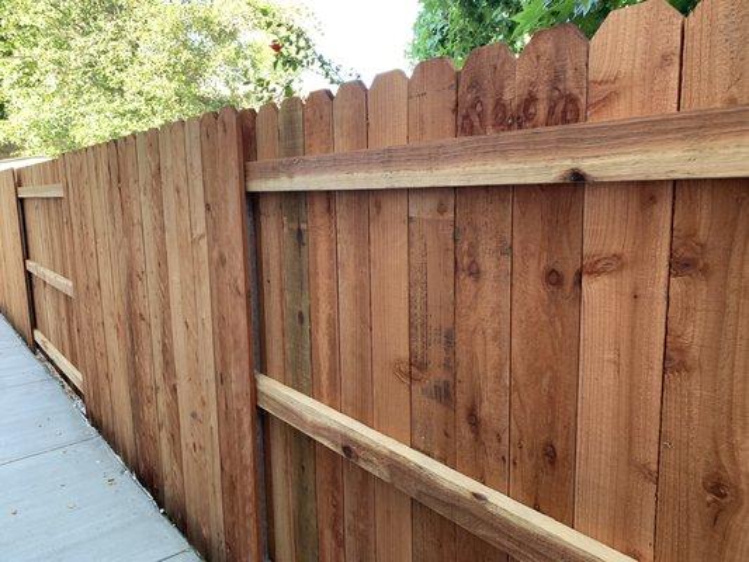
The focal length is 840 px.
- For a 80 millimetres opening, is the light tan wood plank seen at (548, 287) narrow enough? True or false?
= false
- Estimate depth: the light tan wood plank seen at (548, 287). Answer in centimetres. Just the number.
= 157.3
